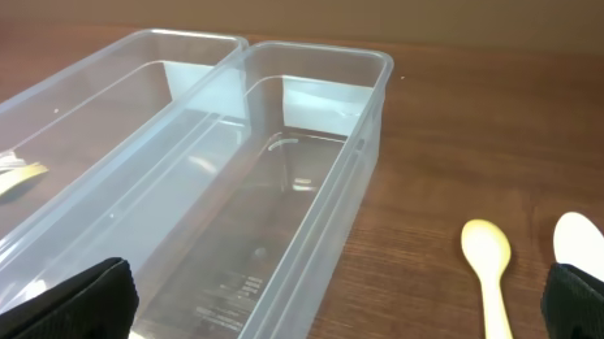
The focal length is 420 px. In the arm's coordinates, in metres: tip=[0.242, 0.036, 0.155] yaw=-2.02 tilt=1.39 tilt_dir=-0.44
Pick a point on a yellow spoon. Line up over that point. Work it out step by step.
Yellow spoon: pixel (488, 265)
Where the gripper would land: below the picture
Error right in the picture ≈ 0.097 m
Error up in the picture ≈ 0.126 m
Picture right, in the arm's axes = (cos(yaw), sin(yaw)) = (cos(-2.02), sin(-2.02)) = (-0.434, -0.901)
Picture up, in the arm's axes = (-sin(yaw), cos(yaw)) = (0.901, -0.434)
Move = error right × picture right + error up × picture up = 0.097 × (-0.434, -0.901) + 0.126 × (0.901, -0.434) = (0.071, -0.142) m
New position = tip + move = (0.242, 0.036) + (0.071, -0.142) = (0.313, -0.106) m
Distance to move = √(0.071² + (-0.142)²) = 0.159 m
Already lined up (within 0.02 m)? 0.159 ≥ 0.02, so no
